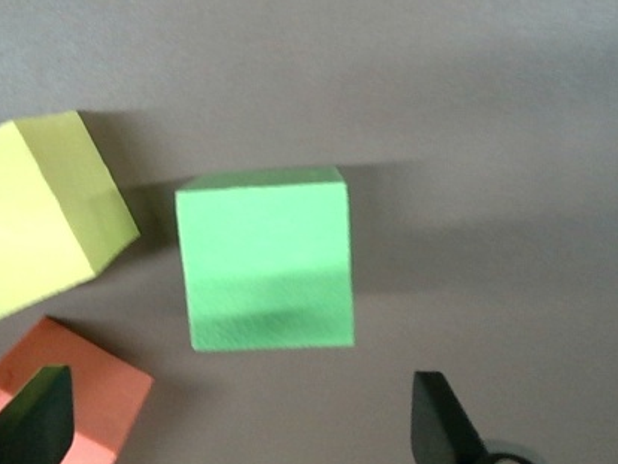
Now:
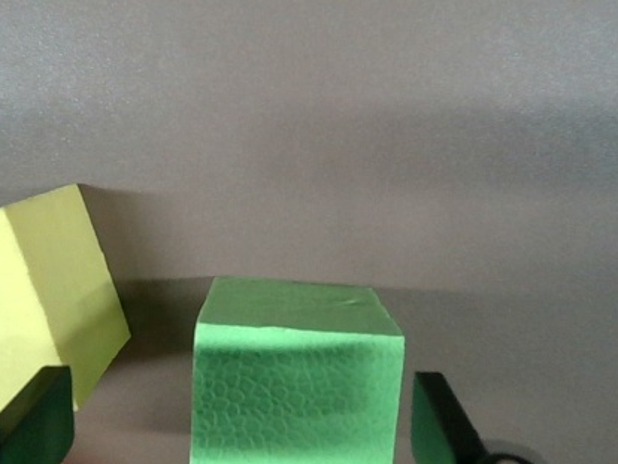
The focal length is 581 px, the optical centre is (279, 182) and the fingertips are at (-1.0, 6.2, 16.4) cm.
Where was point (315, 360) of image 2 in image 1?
[276, 211]
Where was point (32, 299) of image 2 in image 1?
[46, 191]
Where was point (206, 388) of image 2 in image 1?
[193, 245]
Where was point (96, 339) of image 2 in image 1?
[107, 229]
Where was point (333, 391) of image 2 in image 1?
[294, 236]
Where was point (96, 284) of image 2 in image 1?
[102, 188]
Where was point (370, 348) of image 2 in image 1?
[319, 195]
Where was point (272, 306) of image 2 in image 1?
[244, 181]
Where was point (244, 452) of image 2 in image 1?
[231, 294]
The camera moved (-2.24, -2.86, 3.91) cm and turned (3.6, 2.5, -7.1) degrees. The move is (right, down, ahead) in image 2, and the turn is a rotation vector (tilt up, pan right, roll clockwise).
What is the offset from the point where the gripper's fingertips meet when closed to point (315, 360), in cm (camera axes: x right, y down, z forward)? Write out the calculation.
Match in image 1: (276, 211)
Lens distortion: small
Without the rotation = (276, 211) rotated by (-3.6, -2.5, 7.1) degrees = (245, 246)
Disparity in y = 246 - 360 = -114 px
Pixels from centre = 246 - 182 = 64 px
Depth = (focal length * move down - pixels from centre * move ahead) / disparity = (581 * (-2.86) - 64 * 3.91) / (-114) = (-1661.66 - 250.24) / (-114) = -1911.9 / (-114) = 16.8 cm
Right of the camera = (x - centre x) * depth / focal length = (315 - 279) * 16.8 / 581 = 1.0 cm
Down from the camera = (y - centre y) * depth / focal length = (360 - 182) * 16.8 / 581 = 5.1 cm
Offset = (right, down, depth) - fingertips = (1.0, 5.1, 16.8) - (-1.0, 6.2, 16.4) = (2.0, -1.1, 0.4) cm
Is that point where the fingertips would close? maybe
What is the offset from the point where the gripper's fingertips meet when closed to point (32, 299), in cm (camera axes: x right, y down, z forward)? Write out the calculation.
Match in image 1: (46, 191)
Lens distortion: small
Without the rotation = (46, 191) rotated by (-3.6, -2.5, 7.1) degrees = (14, 197)
Disparity in y = 197 - 299 = -102 px
Pixels from centre = 197 - 182 = 15 px
Depth = (focal length * move down - pixels from centre * move ahead) / disparity = (581 * (-2.86) - 15 * 3.91) / (-102) = (-1661.66 - 58.65) / (-102) = -1720.31 / (-102) = 16.9 cm
Right of the camera = (x - centre x) * depth / focal length = (32 - 279) * 16.9 / 581 = -7.2 cm
Down from the camera = (y - centre y) * depth / focal length = (299 - 182) * 16.9 / 581 = 3.4 cm
Offset = (right, down, depth) - fingertips = (-7.2, 3.4, 16.9) - (-1.0, 6.2, 16.4) = (-6.2, -2.8, 0.5) cm
Is that point where the fingertips would close? no
